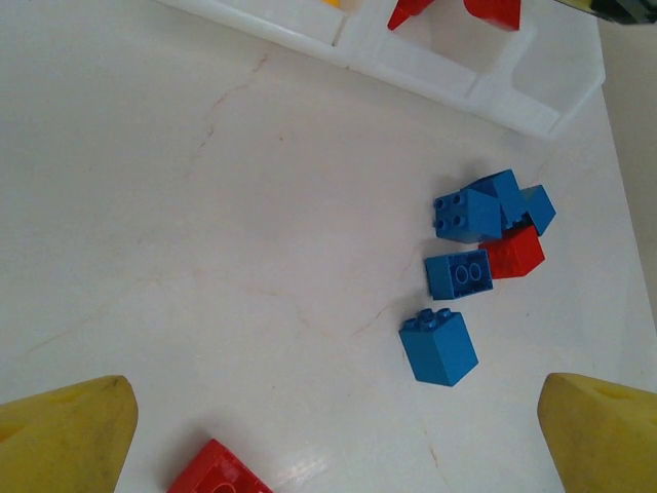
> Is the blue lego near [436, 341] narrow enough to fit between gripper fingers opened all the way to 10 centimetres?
Yes.
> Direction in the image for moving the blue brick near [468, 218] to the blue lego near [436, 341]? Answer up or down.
Down.
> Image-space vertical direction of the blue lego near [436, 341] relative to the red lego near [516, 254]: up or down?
Down.
